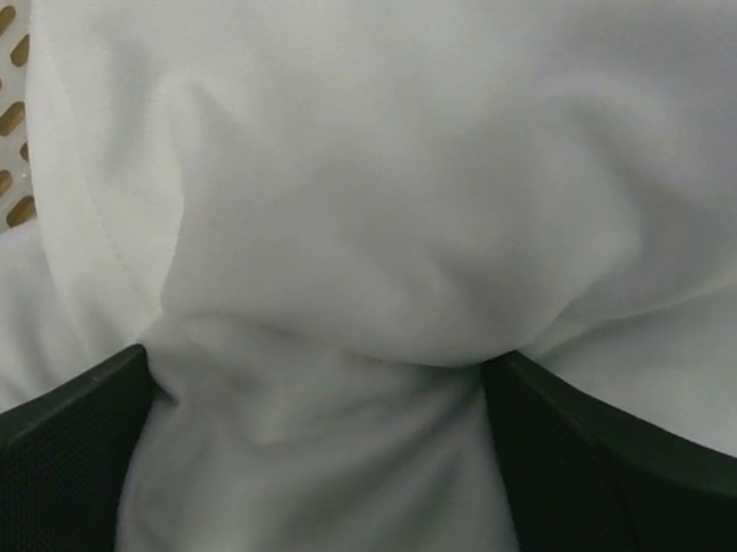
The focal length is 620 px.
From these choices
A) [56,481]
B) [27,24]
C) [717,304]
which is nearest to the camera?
[56,481]

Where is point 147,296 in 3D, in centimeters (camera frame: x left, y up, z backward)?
(4.5, -0.4, -12.5)

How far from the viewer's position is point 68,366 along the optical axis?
145 mm

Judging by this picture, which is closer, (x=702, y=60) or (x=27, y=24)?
(x=702, y=60)

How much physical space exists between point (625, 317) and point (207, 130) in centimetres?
8.8

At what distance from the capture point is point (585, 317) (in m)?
0.118

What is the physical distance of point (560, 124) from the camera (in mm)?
108

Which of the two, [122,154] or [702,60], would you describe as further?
[122,154]

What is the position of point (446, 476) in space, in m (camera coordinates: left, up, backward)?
(-0.016, -0.040, -0.125)

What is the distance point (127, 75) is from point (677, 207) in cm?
10.9

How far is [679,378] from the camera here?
121 millimetres

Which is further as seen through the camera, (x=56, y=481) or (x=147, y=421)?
(x=147, y=421)

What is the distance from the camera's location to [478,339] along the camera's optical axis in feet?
0.394

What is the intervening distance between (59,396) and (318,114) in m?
0.069

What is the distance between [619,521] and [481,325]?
0.150 feet

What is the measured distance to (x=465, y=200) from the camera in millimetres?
113

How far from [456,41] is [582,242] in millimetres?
42

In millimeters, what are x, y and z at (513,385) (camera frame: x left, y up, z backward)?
(-29, -22, -124)

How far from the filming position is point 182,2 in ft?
0.413

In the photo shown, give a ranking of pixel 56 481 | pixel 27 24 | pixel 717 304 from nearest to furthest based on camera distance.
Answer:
pixel 56 481 < pixel 717 304 < pixel 27 24

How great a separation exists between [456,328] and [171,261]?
0.057 meters

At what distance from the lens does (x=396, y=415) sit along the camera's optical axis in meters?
0.123

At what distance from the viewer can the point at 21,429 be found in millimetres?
91
